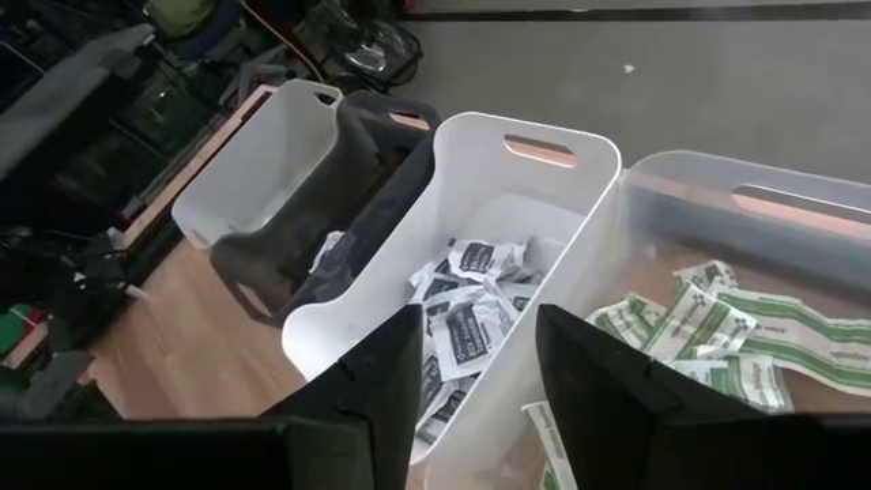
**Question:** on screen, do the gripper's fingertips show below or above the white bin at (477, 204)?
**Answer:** below

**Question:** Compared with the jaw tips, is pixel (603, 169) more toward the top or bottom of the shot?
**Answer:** top

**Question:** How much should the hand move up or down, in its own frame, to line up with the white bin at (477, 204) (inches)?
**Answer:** 1.4 in down

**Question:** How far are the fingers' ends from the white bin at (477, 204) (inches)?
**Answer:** approximately 9.4 in

